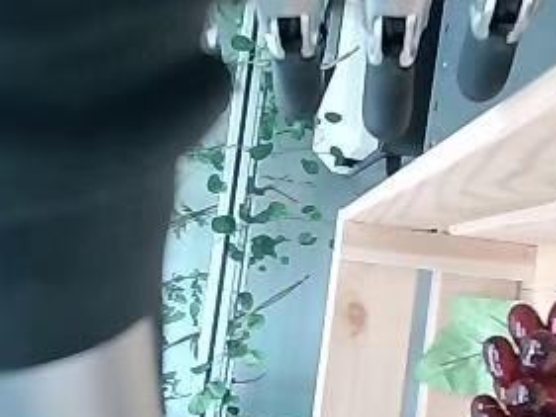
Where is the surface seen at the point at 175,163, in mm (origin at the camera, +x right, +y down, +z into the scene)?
(-10, -4, 62)

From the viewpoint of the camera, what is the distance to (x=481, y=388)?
39.2cm

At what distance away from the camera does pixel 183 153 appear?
0.205 feet

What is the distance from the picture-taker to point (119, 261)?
61 mm

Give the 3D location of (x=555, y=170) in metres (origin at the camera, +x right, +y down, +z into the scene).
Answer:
(0.079, -0.011, 0.176)

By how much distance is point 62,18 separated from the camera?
5.1 centimetres

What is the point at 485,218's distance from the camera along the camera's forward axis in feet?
0.976

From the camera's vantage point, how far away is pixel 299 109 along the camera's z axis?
183mm

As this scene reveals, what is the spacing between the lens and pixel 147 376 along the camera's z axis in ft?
0.226

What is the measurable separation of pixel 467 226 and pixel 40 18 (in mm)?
327

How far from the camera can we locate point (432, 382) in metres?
0.397

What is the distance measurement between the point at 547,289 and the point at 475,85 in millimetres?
241

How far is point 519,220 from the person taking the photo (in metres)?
0.283

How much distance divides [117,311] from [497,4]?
0.381 ft

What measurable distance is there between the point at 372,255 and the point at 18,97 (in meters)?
0.360

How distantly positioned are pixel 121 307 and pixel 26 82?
2.4cm

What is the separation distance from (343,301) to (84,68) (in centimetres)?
36.0

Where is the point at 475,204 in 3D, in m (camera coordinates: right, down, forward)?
(0.082, -0.001, 0.257)
